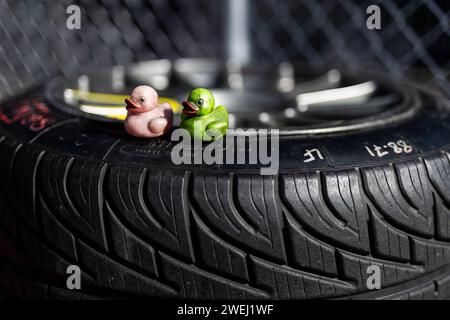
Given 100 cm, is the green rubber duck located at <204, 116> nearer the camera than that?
Yes

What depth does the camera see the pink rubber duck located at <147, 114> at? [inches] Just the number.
31.5

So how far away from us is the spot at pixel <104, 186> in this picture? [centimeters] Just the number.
76.2

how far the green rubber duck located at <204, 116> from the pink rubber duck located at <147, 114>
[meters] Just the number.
0.055

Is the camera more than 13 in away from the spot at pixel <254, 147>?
Yes

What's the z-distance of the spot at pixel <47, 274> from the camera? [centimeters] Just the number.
81.1

